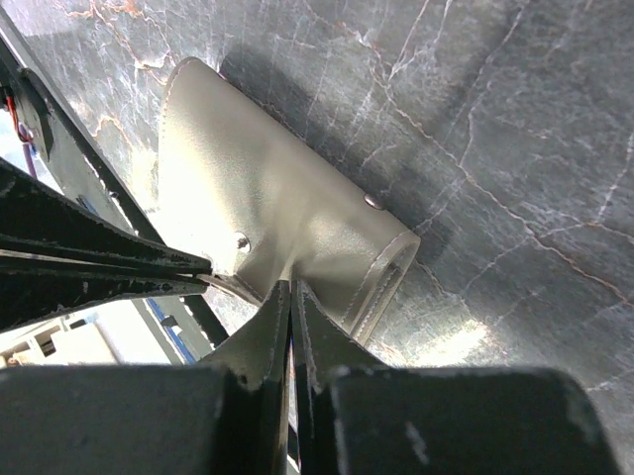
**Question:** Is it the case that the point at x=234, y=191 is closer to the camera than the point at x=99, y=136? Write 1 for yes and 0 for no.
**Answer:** 1

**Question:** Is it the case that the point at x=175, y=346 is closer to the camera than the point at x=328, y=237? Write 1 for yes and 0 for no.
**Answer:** 0

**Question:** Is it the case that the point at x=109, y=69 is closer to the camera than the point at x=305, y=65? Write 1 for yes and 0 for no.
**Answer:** 0

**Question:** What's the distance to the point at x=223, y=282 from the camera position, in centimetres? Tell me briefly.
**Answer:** About 15.4 cm from the camera.

